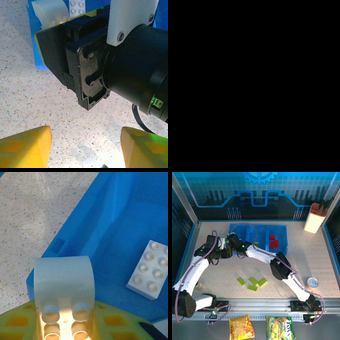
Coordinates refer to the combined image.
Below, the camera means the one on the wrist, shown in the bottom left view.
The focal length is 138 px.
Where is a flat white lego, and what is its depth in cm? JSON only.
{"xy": [151, 270], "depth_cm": 15.4}
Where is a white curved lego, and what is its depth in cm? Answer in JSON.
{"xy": [65, 284], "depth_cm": 7.2}
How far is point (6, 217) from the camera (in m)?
0.282
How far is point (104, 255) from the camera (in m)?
0.194
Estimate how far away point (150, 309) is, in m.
0.157
